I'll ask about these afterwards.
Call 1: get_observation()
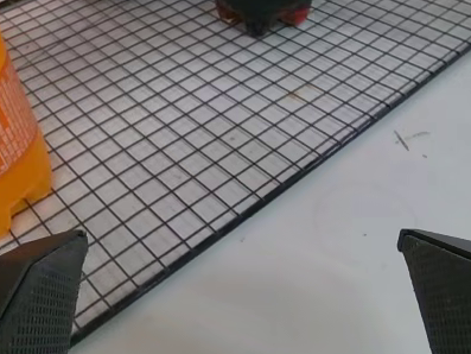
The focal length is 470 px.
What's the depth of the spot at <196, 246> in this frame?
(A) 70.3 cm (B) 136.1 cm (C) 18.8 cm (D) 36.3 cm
(C) 18.8 cm

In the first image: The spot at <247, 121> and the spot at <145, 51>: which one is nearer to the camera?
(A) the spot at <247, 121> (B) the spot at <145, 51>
(A) the spot at <247, 121>

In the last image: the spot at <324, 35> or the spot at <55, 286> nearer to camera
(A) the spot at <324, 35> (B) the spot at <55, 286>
(B) the spot at <55, 286>

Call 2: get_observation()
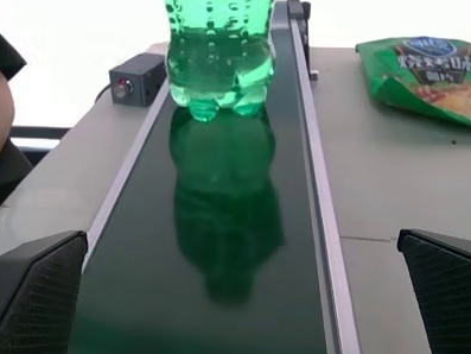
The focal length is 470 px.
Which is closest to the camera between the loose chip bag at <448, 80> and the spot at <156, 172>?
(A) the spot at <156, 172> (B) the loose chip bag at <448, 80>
(A) the spot at <156, 172>

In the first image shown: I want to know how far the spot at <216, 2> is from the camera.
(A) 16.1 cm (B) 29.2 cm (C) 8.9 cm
(B) 29.2 cm

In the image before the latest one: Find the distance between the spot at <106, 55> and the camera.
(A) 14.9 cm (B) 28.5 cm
(B) 28.5 cm

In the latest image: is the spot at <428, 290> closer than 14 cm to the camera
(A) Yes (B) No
(A) Yes

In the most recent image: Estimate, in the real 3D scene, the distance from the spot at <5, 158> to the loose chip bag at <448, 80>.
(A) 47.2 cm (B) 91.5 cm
(A) 47.2 cm

